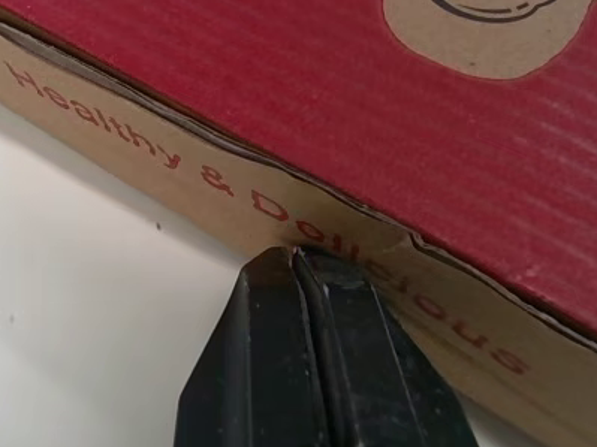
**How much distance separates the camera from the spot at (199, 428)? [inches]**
I'd estimate 2.4 inches.

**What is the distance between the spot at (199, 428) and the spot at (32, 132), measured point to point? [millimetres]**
Close to 91 millimetres.

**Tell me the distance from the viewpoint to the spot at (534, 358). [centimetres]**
The depth is 8.0 centimetres.

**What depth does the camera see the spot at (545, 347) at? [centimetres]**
Its depth is about 7.7 centimetres.

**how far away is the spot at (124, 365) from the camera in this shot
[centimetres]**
Approximately 10.4 centimetres.

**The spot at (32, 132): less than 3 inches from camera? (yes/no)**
no

